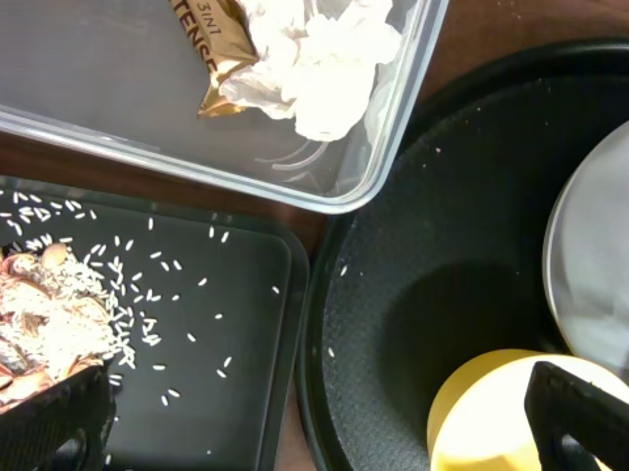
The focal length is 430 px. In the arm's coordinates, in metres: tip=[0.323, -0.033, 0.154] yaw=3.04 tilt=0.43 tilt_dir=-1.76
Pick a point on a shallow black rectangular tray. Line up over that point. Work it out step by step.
Shallow black rectangular tray: at (215, 432)
Going straight down, the gripper lands at: (310, 287)
Gap right in the image ~ -0.056 m
Gap up in the image ~ -0.091 m
Image right, in the arm's axes = (cos(yaw), sin(yaw)) = (cos(3.04), sin(3.04)) = (-0.995, 0.101)
Image up, in the arm's axes = (-sin(yaw), cos(yaw)) = (-0.101, -0.995)
Move = gap right * image right + gap up * image up = -0.056 * (-0.995, 0.101) + (-0.091) * (-0.101, -0.995) = (0.065, 0.085) m
Goal = tip + move = (0.323, -0.033) + (0.065, 0.085) = (0.388, 0.052) m
Length of the move = sqrt(0.065**2 + 0.085**2) = 0.107 m
Lined up before the move (within 0.02 m)? 0.107 >= 0.02, so no
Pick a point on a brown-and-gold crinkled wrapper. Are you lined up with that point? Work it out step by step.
Brown-and-gold crinkled wrapper: at (236, 54)
Going straight down, the gripper lands at: (310, 287)
Gap right in the image ~ -0.040 m
Gap up in the image ~ 0.123 m
Image right, in the arm's axes = (cos(yaw), sin(yaw)) = (cos(3.04), sin(3.04)) = (-0.995, 0.101)
Image up, in the arm's axes = (-sin(yaw), cos(yaw)) = (-0.101, -0.995)
Move = gap right * image right + gap up * image up = -0.040 * (-0.995, 0.101) + 0.123 * (-0.101, -0.995) = (0.027, -0.126) m
Goal = tip + move = (0.323, -0.033) + (0.027, -0.126) = (0.350, -0.159) m
Length of the move = sqrt(0.027**2 + (-0.126)**2) = 0.129 m
Lined up (within 0.02 m)? 0.129 >= 0.02, so no
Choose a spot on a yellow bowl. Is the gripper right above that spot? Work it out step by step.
Yellow bowl: at (481, 438)
Going straight down, the gripper lands at: (310, 287)
Gap right in the image ~ 0.107 m
Gap up in the image ~ -0.094 m
Image right, in the arm's axes = (cos(yaw), sin(yaw)) = (cos(3.04), sin(3.04)) = (-0.995, 0.101)
Image up, in the arm's axes = (-sin(yaw), cos(yaw)) = (-0.101, -0.995)
Move = gap right * image right + gap up * image up = 0.107 * (-0.995, 0.101) + (-0.094) * (-0.101, -0.995) = (-0.097, 0.104) m
Goal = tip + move = (0.323, -0.033) + (-0.097, 0.104) = (0.226, 0.071) m
Length of the move = sqrt((-0.097)**2 + 0.104**2) = 0.142 m
Lined up (within 0.02 m)? 0.142 >= 0.02, so no
